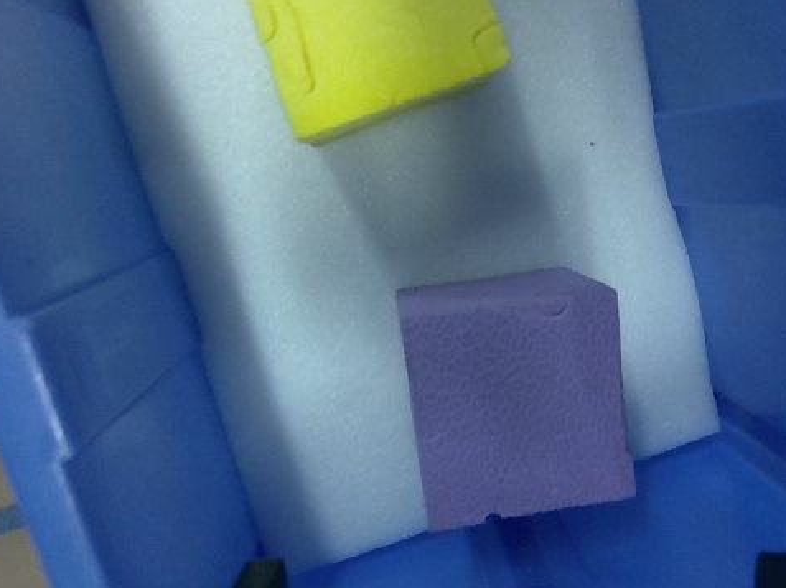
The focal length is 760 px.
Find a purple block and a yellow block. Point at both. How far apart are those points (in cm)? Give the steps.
Purple block: at (514, 401), depth ≈ 20.7 cm
Yellow block: at (363, 5), depth ≈ 19.0 cm
Gap across the image ≈ 10.8 cm
Depth gap = 20.7 - 19.0 = 1.7 cm
Straight-line distance = √(gap across the image² + depth gap²) = √(10.8² + 1.7²) = 10.9 cm
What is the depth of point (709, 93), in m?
0.22
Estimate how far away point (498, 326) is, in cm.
20.3
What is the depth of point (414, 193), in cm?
25.5
